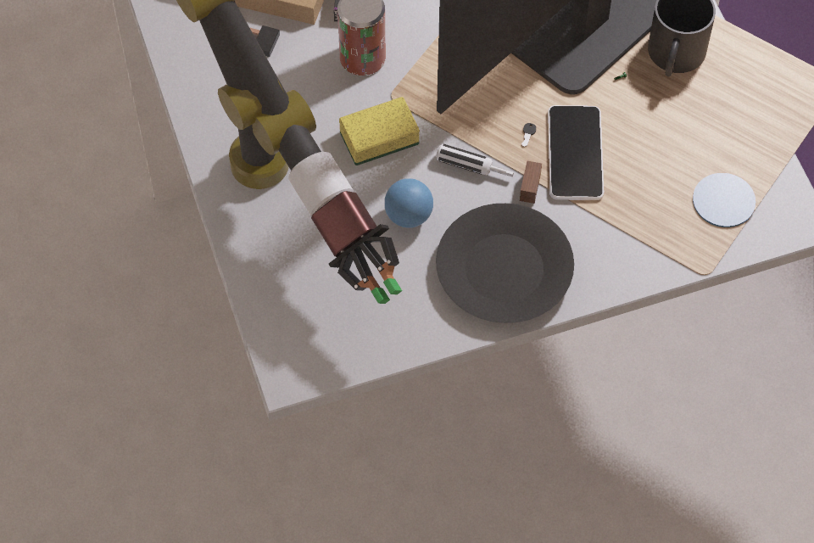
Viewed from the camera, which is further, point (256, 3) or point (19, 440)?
point (19, 440)

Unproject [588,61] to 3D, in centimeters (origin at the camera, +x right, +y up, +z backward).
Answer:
(25.8, 29.9, -275.1)

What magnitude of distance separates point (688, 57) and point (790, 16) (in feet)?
2.30

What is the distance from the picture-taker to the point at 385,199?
2600 mm

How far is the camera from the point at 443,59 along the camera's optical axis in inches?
98.57

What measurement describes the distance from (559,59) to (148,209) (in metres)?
1.08

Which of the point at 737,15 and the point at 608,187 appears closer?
the point at 608,187

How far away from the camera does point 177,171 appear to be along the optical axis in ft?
11.51

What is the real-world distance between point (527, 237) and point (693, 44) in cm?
37.0

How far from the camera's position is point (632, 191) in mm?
2655

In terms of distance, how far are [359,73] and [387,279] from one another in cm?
40.6

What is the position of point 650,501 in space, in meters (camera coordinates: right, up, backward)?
(0.415, -0.390, -3.280)

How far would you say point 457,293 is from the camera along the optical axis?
256.0 centimetres

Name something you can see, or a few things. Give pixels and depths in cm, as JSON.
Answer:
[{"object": "phone", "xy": [575, 153], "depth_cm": 267.6}, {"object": "plate", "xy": [504, 263], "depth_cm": 259.6}]

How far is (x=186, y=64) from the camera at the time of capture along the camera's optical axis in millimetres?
2762

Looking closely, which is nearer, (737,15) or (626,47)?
(626,47)

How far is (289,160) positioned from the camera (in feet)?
8.25

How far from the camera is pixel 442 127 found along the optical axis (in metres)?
2.71
